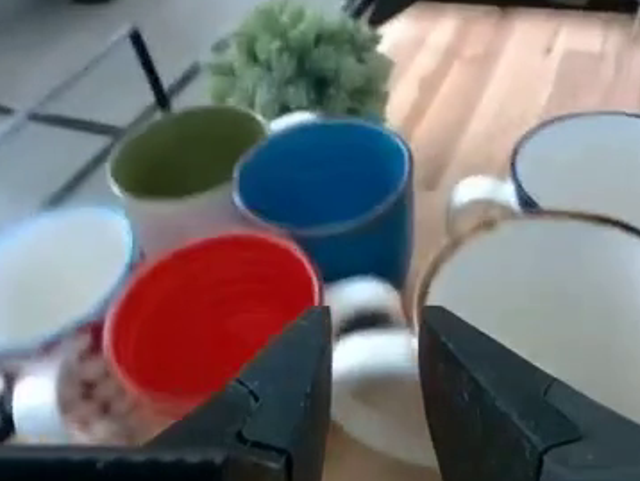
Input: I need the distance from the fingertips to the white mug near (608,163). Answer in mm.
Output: 189
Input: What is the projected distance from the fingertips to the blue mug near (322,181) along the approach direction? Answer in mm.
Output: 214
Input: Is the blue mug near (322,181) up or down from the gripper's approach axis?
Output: down
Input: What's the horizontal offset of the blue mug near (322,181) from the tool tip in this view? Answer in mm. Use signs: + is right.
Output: -14
